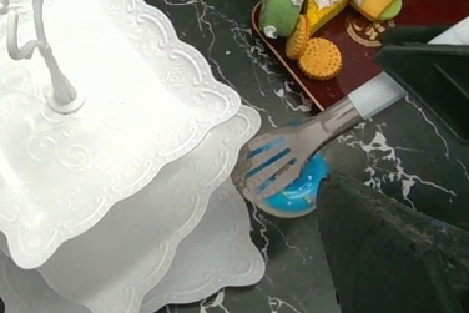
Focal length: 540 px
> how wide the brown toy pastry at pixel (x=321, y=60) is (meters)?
0.042 meters.
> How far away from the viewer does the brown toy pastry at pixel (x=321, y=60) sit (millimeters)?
578 millimeters.
